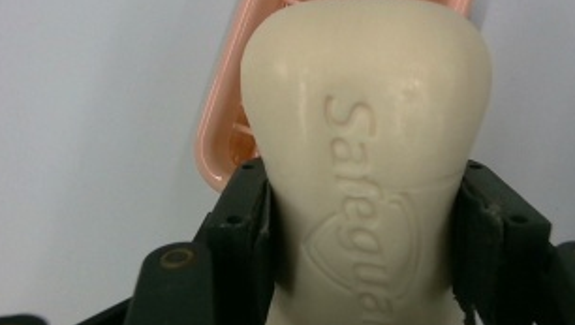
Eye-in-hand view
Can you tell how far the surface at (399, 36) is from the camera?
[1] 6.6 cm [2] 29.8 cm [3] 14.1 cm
1

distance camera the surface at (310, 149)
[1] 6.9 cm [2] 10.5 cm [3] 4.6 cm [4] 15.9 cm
1

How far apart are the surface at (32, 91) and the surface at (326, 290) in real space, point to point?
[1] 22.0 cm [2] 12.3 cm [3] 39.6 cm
1

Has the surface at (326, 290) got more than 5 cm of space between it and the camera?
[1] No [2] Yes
2

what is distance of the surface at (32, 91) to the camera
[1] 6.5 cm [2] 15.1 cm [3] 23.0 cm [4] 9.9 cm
3

